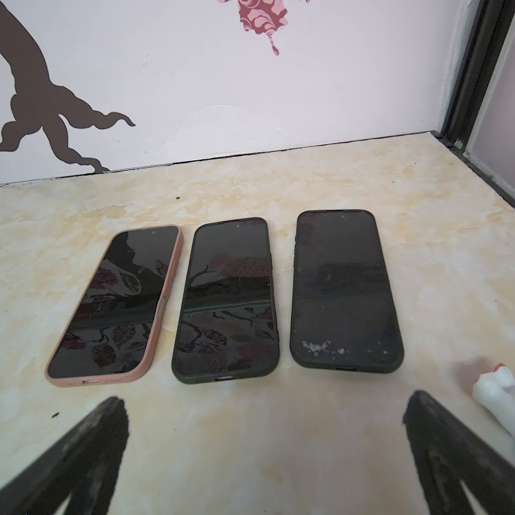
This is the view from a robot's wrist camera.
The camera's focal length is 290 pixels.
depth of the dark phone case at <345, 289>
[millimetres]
Roughly 224 millimetres.
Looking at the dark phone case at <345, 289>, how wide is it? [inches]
Looks like 2.9 inches.
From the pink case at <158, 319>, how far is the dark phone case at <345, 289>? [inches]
Somewhere around 5.7 inches.
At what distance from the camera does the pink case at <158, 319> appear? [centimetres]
Estimated at 22.3 centimetres.
